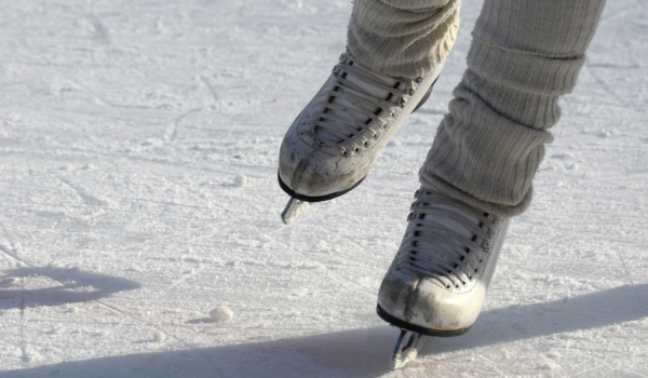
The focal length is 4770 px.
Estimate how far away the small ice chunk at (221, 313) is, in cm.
457.2
